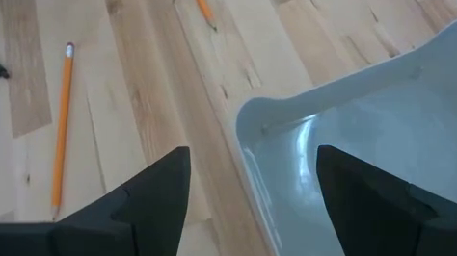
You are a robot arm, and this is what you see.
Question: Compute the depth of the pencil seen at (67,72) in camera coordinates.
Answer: Roughly 0.343 metres.

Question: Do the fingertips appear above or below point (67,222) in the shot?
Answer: Above.

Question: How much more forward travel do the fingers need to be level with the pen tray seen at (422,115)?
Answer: Roughly 0.153 metres.

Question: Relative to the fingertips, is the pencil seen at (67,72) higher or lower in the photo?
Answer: Higher.

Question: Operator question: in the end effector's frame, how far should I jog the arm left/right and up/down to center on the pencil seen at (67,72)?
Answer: 0.183 metres to the left / 0.033 metres down.

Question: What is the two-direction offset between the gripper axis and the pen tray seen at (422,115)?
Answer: 0.161 metres to the right / 0.048 metres down.

